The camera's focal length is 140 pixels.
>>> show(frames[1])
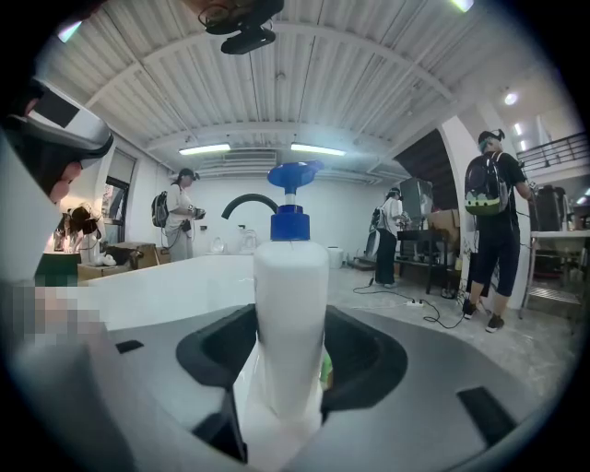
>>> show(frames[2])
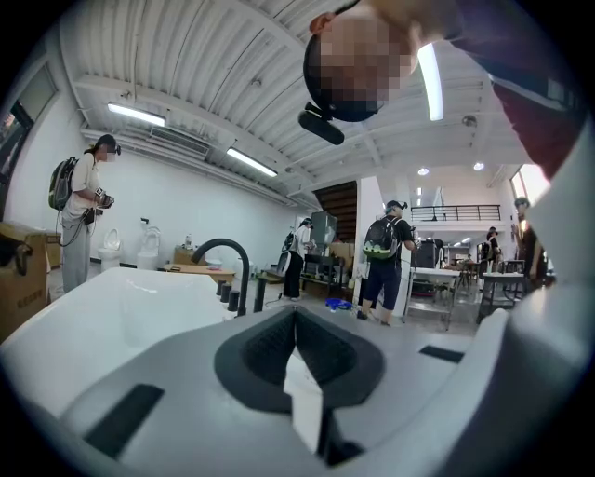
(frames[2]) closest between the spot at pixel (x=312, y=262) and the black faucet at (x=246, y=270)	the black faucet at (x=246, y=270)
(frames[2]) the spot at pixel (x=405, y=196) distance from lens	7 feet
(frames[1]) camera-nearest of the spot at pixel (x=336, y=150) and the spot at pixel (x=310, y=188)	the spot at pixel (x=336, y=150)
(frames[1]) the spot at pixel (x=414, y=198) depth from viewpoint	7 feet
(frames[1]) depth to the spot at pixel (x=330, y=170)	11 feet
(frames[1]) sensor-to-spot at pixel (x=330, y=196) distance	12 feet
